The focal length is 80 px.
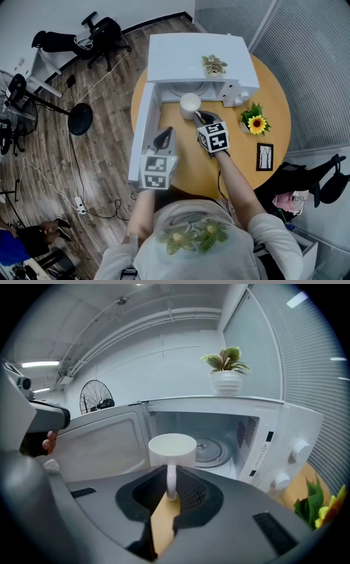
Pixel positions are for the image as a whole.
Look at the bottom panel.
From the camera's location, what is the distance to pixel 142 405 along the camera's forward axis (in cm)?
23.3

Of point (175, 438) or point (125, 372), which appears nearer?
point (175, 438)

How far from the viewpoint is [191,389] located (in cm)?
168.1

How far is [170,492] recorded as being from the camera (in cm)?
10.0

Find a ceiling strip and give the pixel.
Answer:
[38,364]

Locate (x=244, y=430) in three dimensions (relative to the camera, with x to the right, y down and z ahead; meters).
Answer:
(0.207, 0.019, 0.200)

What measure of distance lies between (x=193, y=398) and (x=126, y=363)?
2565 mm

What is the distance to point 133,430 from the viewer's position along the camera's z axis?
0.741 feet

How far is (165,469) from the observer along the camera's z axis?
0.329ft

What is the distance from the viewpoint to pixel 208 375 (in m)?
1.52

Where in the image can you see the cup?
(172,448)

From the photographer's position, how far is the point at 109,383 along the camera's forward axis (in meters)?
1.95

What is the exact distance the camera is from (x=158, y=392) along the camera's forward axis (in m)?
1.82

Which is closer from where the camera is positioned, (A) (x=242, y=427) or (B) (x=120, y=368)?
(A) (x=242, y=427)

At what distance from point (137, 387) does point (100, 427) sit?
6.844 feet

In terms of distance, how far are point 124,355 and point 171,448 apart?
2.77 metres

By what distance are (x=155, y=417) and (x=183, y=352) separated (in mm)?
1993

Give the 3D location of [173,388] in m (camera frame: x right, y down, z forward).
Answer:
(-0.007, -0.797, 1.747)

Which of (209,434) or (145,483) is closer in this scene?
(145,483)
